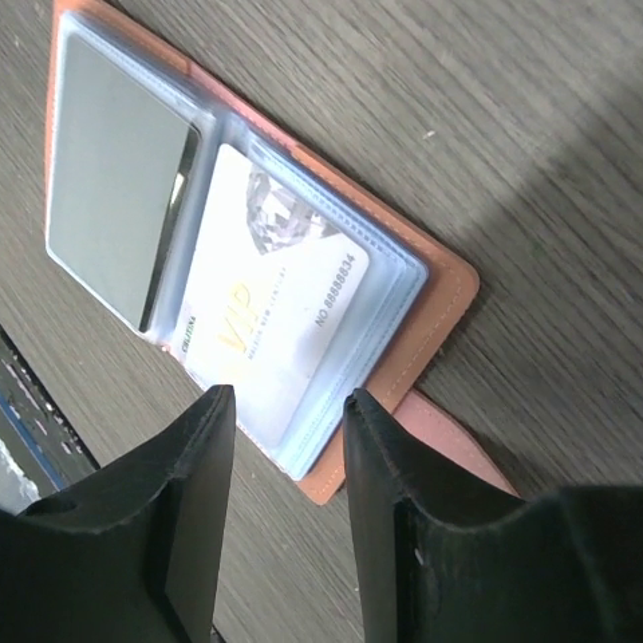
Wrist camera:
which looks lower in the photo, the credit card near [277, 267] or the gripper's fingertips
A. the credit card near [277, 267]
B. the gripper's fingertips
B
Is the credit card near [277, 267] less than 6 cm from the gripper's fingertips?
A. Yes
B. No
A
